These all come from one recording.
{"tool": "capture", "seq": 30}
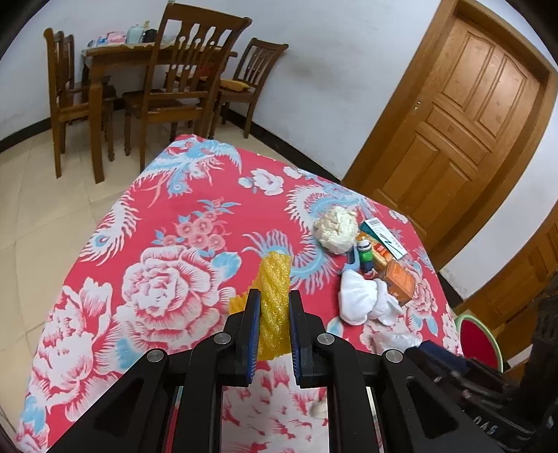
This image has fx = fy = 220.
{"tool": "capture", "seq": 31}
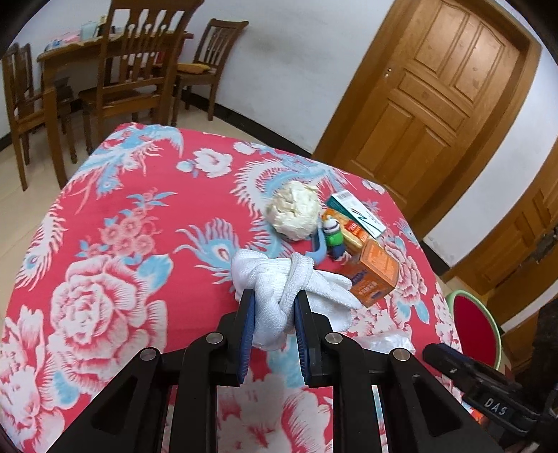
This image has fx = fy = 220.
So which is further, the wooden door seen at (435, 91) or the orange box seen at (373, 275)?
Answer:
The wooden door.
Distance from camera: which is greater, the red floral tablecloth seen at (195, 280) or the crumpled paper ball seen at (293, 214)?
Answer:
The crumpled paper ball.
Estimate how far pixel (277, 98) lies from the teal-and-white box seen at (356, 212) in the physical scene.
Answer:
1444 mm.
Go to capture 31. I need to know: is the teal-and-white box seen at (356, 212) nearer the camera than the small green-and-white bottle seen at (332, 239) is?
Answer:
No.
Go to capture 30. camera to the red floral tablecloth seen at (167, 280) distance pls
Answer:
181 mm.
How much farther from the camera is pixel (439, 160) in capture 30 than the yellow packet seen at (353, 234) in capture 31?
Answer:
947 mm.
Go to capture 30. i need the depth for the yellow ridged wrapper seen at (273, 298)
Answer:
108 mm.
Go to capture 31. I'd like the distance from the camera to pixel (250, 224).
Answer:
240 mm.
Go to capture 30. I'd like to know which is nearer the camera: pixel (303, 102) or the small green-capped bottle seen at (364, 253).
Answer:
The small green-capped bottle seen at (364, 253).
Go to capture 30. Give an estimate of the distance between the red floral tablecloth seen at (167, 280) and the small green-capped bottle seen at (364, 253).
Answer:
243 mm.
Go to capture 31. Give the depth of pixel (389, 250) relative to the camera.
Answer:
307 mm.
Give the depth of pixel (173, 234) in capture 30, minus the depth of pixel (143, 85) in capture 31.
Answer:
-472 mm.
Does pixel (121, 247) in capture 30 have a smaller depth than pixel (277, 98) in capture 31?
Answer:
Yes.
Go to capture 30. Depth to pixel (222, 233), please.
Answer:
248 mm.
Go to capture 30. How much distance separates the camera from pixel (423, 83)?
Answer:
1045 mm.
